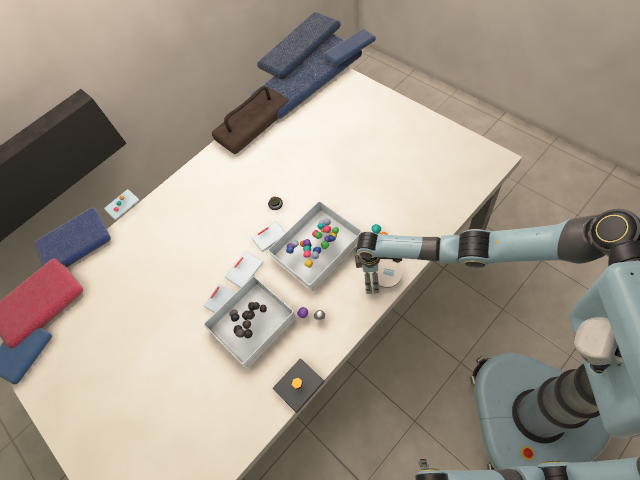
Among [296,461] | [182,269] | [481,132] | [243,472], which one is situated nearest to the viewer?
[243,472]

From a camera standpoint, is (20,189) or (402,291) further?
(20,189)

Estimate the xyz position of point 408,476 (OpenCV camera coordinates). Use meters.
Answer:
(0.379, 1.013, 1.927)

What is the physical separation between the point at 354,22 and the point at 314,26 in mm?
1124

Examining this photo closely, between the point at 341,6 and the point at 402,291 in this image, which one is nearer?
the point at 402,291

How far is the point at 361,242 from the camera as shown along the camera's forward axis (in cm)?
136.7

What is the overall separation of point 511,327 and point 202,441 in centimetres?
151.8

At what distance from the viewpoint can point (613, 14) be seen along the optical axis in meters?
2.00

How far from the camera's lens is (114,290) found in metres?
1.72

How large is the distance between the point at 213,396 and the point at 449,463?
43.65 inches

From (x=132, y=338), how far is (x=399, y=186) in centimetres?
114.5

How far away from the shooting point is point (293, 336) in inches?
60.25

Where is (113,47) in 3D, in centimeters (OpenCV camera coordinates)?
(-93.2, -86.9, 203.1)

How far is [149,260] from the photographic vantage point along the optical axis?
176.2 centimetres

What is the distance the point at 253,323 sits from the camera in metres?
1.57

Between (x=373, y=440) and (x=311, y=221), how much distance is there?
104.3 centimetres

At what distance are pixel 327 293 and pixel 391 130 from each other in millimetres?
784

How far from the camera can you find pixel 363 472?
6.423ft

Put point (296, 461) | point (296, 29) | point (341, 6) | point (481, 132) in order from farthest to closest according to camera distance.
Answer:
point (341, 6) → point (481, 132) → point (296, 29) → point (296, 461)

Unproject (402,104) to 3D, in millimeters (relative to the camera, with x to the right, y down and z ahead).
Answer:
(363, -597, 1982)

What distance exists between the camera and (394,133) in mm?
1907

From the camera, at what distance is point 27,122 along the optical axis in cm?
194.1
